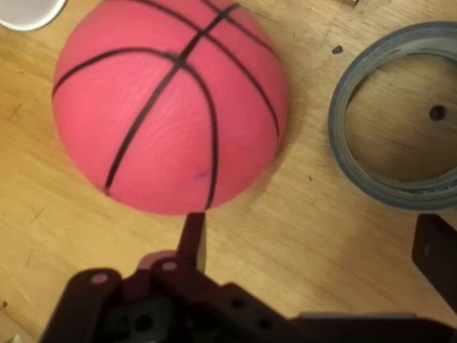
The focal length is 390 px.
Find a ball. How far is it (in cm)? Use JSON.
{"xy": [170, 97], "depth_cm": 16.9}
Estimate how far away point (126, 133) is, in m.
0.172
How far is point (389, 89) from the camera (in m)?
0.234
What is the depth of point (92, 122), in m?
0.174
